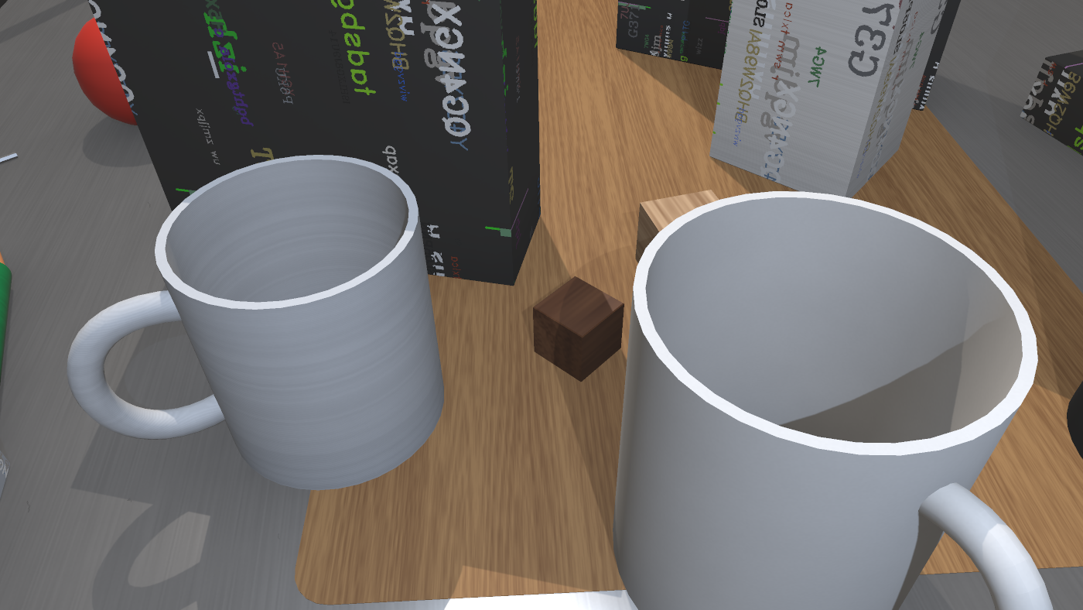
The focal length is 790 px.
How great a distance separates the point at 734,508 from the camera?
0.18 m

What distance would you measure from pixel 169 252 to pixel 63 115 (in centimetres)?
30.5

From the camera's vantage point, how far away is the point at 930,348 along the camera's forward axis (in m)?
0.22

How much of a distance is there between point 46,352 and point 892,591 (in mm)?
323

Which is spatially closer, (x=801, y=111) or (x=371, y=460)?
(x=371, y=460)

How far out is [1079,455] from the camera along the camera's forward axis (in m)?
0.28

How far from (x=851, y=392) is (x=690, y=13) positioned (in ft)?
1.05

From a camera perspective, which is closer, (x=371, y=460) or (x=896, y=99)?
(x=371, y=460)

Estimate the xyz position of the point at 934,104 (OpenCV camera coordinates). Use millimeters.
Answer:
(233, -119, 471)

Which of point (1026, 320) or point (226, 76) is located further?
point (226, 76)

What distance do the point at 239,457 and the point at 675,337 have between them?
0.16 meters

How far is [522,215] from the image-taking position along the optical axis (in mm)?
351

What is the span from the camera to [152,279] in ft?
1.19

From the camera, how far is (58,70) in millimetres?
521

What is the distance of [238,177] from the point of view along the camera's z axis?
269mm

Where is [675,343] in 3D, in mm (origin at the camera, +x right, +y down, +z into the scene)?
(41, 12, 243)

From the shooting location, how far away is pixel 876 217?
8.43 inches
